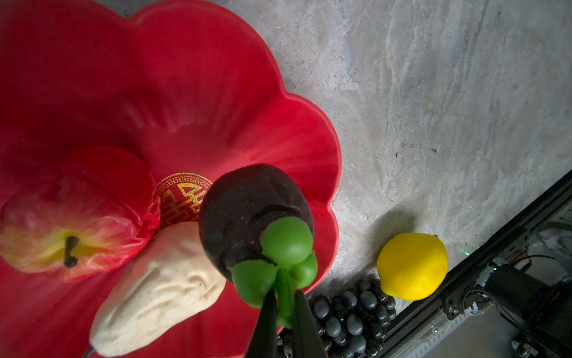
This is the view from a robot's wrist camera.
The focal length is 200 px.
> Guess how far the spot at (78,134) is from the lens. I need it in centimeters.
13.2 cm
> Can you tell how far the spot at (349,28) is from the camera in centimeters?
17.9 cm
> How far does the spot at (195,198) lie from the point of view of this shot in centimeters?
17.6 cm
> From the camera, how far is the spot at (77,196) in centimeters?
9.7 cm
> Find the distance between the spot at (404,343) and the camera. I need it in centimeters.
34.9 cm
